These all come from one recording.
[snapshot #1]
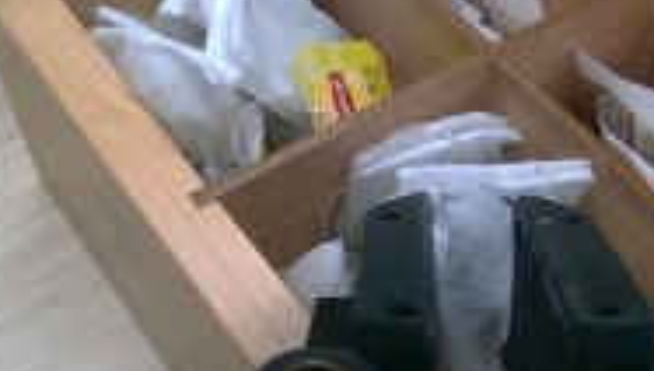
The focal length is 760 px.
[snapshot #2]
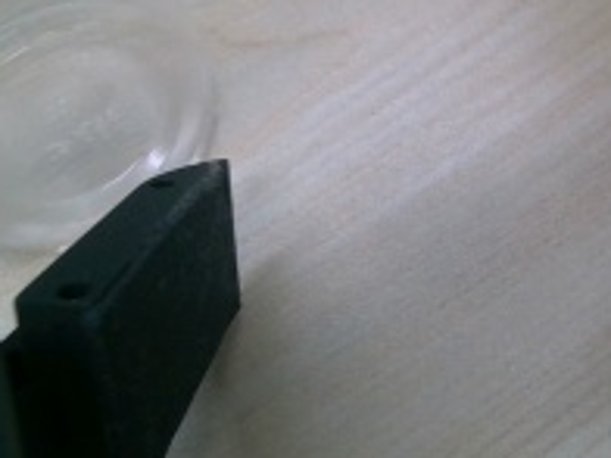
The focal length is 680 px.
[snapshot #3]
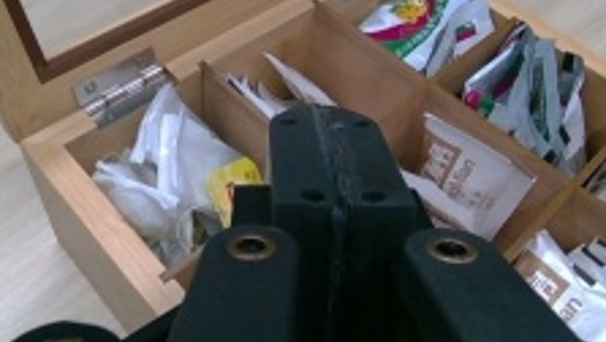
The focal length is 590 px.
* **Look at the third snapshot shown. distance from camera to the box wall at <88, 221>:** 20.0 cm
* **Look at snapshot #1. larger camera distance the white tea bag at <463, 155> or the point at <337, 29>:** The point at <337, 29>
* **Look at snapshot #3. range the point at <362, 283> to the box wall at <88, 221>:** 14.0 cm
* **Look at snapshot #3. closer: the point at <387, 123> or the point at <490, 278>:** The point at <490, 278>
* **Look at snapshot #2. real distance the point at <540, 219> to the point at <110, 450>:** 6.9 cm
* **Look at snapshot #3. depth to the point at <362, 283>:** 8.6 cm
